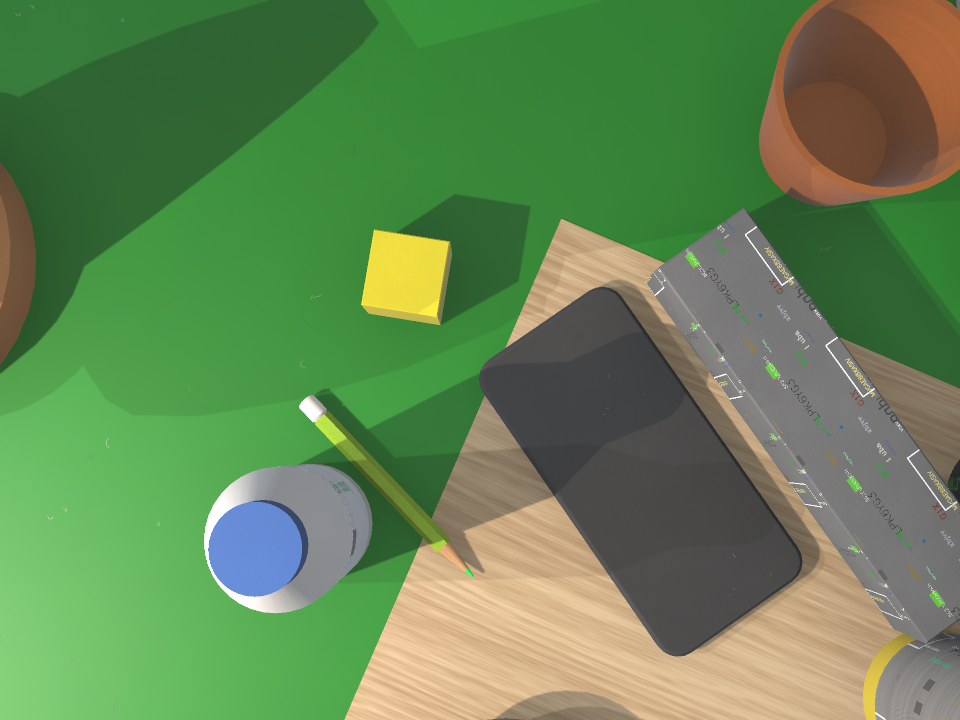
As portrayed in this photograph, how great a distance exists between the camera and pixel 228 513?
36.6 centimetres

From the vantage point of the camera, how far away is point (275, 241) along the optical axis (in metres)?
0.497

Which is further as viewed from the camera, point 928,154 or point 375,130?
point 375,130

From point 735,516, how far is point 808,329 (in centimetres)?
8.4

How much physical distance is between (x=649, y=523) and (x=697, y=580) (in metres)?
0.031

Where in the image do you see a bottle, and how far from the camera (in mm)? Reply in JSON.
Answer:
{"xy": [286, 535], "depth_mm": 365}

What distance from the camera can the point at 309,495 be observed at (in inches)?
15.51

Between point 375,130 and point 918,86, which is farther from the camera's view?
point 375,130

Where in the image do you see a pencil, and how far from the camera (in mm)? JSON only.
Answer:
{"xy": [382, 480], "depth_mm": 481}

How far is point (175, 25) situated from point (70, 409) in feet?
0.571

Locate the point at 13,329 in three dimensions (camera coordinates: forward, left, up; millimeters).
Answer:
(483, 197, 13)

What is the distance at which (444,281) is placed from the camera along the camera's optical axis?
471 mm

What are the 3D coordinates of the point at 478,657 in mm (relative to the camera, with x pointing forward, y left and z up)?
(483, 1, -125)

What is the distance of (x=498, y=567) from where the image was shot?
486 mm

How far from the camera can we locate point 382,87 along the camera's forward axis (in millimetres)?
502

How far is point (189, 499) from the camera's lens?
0.489 metres

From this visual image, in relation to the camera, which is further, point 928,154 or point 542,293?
point 542,293

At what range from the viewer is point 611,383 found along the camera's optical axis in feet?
1.586

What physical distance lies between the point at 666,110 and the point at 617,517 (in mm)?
178
